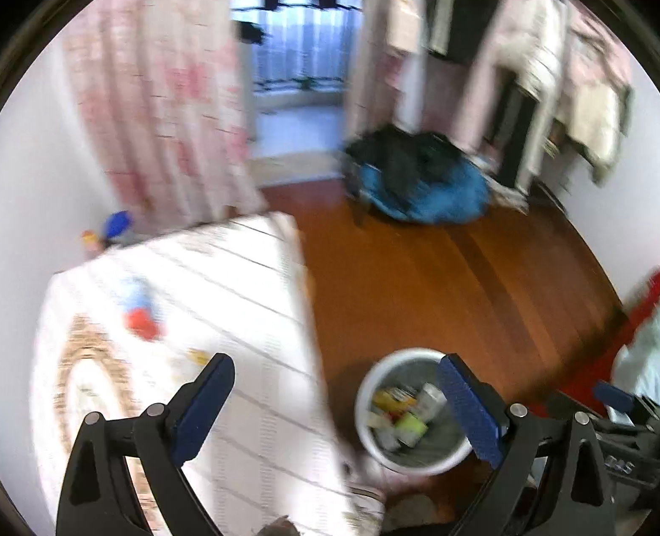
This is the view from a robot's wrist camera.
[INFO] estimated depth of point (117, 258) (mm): 375
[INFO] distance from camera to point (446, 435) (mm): 431
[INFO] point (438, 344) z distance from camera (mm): 765
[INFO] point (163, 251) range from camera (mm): 387
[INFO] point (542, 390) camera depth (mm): 638
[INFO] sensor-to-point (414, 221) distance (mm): 1103
